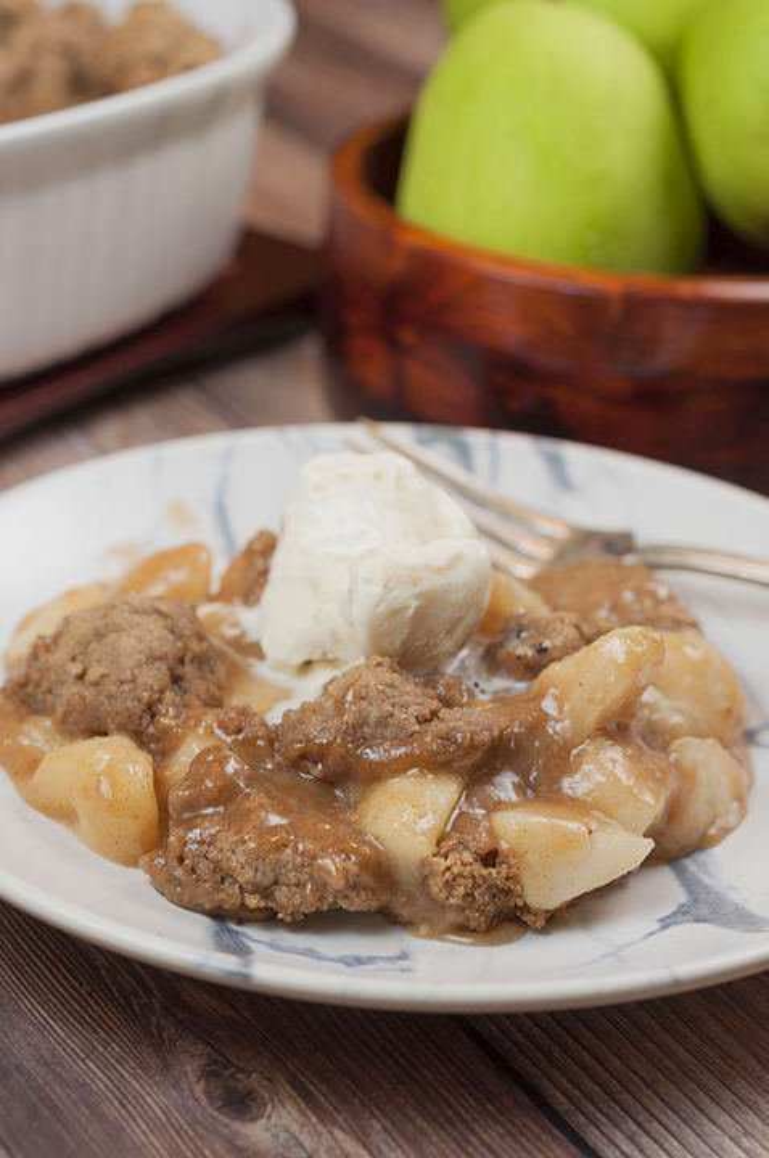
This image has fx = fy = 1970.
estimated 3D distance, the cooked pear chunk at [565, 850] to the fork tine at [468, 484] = 150 mm
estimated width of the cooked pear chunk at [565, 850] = 20 mm
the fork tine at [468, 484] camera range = 500 mm
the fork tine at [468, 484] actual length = 61 mm
